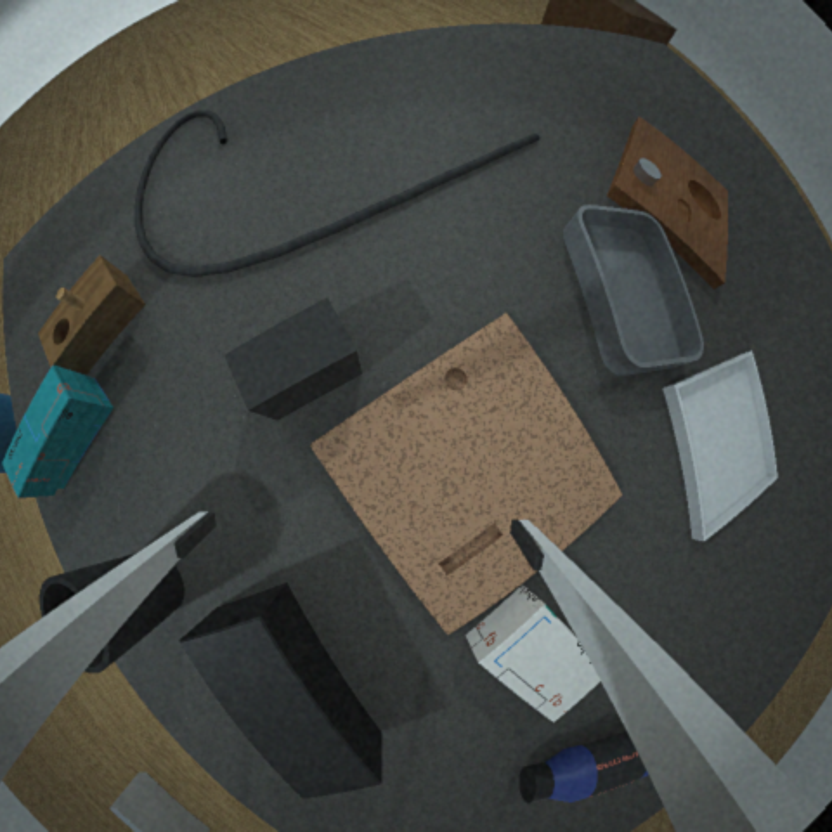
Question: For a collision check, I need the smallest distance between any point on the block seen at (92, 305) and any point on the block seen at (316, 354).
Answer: 3.9 in.

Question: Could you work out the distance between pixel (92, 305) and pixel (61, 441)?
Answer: 3.2 in.

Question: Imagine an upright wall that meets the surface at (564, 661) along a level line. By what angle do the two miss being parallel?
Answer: 90 degrees.

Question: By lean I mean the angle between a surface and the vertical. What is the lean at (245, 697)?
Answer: 90 degrees.

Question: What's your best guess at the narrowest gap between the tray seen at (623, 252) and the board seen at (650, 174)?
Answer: 0.6 in.

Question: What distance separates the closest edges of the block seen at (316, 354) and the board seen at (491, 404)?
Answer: 0.6 in.

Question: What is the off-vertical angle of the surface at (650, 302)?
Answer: 90 degrees.

